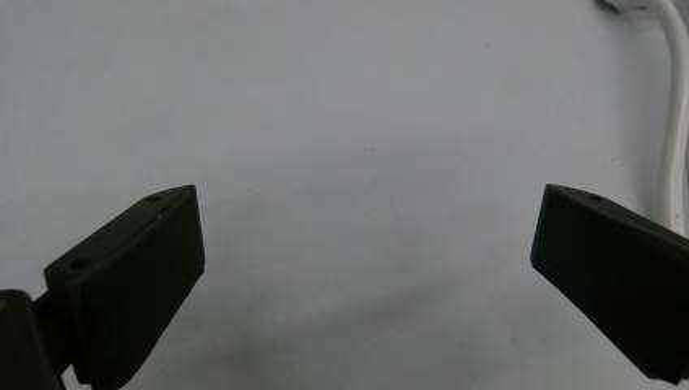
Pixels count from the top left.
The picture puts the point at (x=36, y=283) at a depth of 11.1 centimeters.
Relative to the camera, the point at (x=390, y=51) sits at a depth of 17.3 centimeters.
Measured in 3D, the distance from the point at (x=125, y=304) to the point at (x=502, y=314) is 11.0 centimeters.
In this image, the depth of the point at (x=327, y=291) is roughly 11.8 centimeters.
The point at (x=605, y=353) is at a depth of 11.5 centimeters.
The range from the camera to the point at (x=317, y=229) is 12.7 centimeters.
